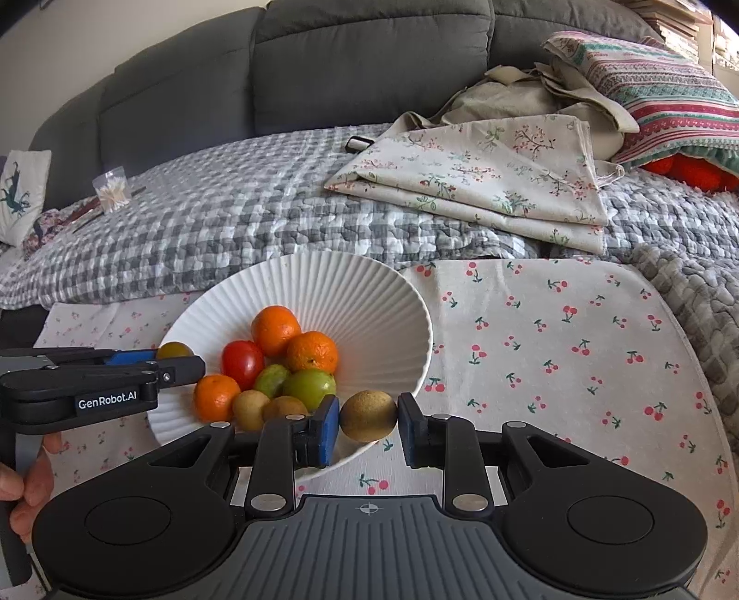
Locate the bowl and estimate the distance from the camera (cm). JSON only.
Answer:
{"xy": [370, 299], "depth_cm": 27.1}

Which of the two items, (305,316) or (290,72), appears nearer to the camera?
(305,316)

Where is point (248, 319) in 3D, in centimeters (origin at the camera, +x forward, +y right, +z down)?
(29.0, -10.7, 0.0)

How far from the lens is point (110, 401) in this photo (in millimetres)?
122

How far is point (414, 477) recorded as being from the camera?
0.192m

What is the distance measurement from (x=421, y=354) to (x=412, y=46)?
716mm

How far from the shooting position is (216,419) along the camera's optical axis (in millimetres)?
202

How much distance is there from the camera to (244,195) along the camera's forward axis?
0.396 meters

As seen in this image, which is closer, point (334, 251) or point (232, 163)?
point (334, 251)

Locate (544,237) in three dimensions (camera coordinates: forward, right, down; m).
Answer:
(0.298, 0.169, -0.080)

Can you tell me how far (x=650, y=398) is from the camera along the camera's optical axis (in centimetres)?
17.5

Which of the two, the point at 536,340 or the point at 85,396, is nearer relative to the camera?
the point at 85,396

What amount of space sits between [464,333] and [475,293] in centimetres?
3.9

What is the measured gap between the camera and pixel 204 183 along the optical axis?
0.484 meters

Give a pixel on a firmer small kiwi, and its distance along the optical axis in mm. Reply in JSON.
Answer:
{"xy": [368, 415], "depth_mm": 126}

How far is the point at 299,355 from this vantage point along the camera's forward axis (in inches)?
9.11

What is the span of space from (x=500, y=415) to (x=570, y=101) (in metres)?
0.482

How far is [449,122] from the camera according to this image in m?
0.492

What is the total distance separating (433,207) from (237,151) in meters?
0.538
